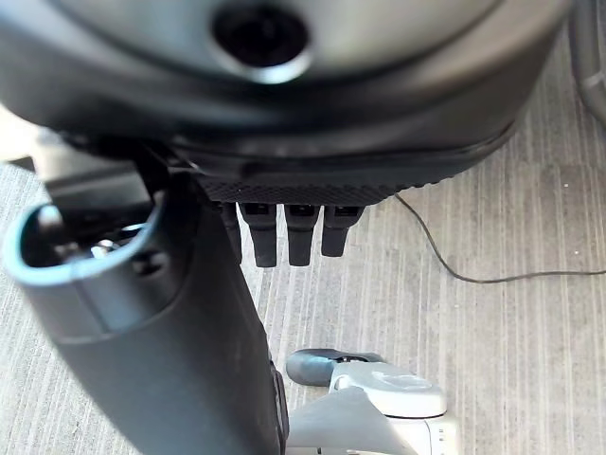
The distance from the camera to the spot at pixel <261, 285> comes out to 24.3 inches.
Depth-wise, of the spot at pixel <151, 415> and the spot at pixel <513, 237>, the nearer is the spot at pixel <151, 415>.
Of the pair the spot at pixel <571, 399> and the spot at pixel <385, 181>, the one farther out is the spot at pixel <571, 399>.
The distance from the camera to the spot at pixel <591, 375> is 22.8 inches.
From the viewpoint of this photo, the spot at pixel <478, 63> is 1.7 inches away.
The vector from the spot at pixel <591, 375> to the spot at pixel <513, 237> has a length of 12.5 inches.
